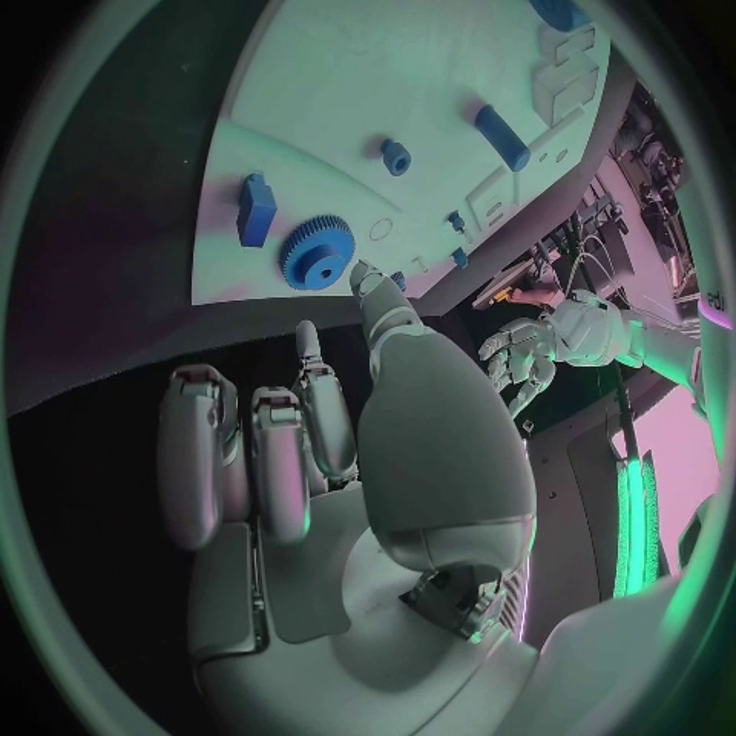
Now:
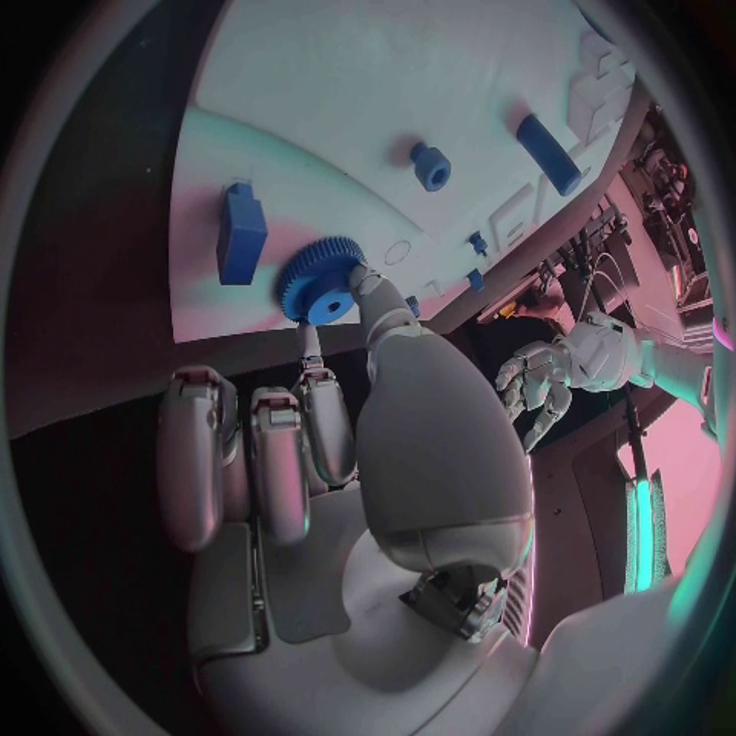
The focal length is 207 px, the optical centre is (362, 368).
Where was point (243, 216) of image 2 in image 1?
[259, 197]
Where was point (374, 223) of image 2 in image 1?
[358, 203]
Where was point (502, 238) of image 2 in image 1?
[481, 218]
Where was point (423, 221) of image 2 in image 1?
[399, 201]
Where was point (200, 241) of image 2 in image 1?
[221, 217]
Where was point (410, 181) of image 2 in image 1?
[382, 169]
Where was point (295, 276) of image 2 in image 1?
[294, 247]
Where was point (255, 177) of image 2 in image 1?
[266, 169]
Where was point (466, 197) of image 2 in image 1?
[437, 179]
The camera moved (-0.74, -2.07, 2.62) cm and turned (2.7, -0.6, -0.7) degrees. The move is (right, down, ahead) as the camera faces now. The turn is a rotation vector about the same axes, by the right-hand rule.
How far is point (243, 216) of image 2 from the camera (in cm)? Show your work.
Same point in image 1: (259, 197)
Lens distortion: too large to triangulate
Depth ≈ 5.2 cm
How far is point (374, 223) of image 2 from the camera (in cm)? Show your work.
Same point in image 1: (358, 203)
Lens distortion: too large to triangulate
Depth ≈ 11.2 cm
